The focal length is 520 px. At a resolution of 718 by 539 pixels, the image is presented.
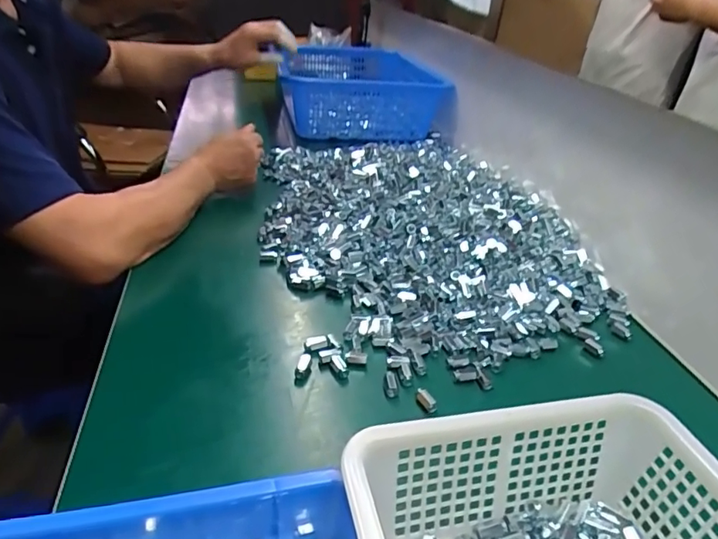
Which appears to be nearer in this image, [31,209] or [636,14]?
[31,209]

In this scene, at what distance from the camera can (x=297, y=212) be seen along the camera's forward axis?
0.72 m

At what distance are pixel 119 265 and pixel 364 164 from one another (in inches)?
15.79

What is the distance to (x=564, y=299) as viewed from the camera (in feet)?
2.00

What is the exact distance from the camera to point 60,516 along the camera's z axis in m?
0.28

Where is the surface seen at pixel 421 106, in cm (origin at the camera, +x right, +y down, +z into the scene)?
(13.4, -34.5, 110.5)

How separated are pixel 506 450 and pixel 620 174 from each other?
17.29 inches

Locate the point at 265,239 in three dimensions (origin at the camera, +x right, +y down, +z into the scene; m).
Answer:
(-0.123, -0.039, 0.682)

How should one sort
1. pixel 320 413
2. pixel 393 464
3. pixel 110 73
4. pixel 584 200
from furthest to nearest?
pixel 110 73 → pixel 584 200 → pixel 320 413 → pixel 393 464

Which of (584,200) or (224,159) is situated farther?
(224,159)

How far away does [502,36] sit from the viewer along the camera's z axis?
1249 millimetres

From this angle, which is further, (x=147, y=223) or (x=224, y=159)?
(x=224, y=159)

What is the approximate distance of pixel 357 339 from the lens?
52.7 centimetres

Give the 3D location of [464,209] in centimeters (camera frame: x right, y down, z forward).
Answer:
(14.8, -8.4, 73.0)

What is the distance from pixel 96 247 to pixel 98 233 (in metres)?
0.02

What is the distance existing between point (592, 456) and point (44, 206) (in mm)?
564

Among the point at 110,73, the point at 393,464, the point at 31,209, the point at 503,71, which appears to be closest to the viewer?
the point at 393,464

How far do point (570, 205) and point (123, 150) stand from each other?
154.8 cm

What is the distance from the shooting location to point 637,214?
625 mm

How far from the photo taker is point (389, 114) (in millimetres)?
1121

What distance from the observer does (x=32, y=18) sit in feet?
2.47

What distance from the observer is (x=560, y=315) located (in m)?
0.59

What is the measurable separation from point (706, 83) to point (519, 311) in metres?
0.97
